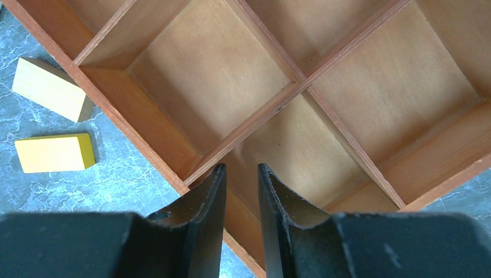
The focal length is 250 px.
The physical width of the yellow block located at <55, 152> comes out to 1.1 inches.
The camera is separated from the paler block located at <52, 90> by 6.6 inches.
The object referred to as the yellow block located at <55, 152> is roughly 2.1 inches long.
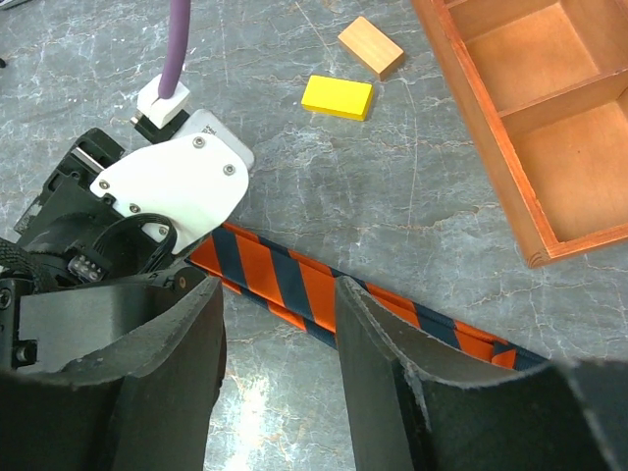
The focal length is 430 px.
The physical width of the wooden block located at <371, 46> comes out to 1.0 inches.
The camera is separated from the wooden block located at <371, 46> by 12.6 inches.
